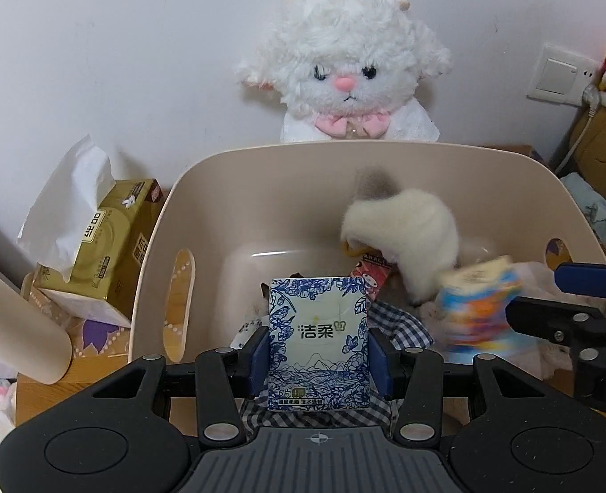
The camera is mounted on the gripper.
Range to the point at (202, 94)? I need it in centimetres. Its depth is about 28.6 centimetres.
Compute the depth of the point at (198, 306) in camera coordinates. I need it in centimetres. Around 23.9 centimetres.
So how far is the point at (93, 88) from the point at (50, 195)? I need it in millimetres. About 109 millimetres apart.
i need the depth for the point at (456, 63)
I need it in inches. Roughly 12.0 inches.
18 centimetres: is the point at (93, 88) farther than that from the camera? yes
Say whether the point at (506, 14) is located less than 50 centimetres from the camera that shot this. yes
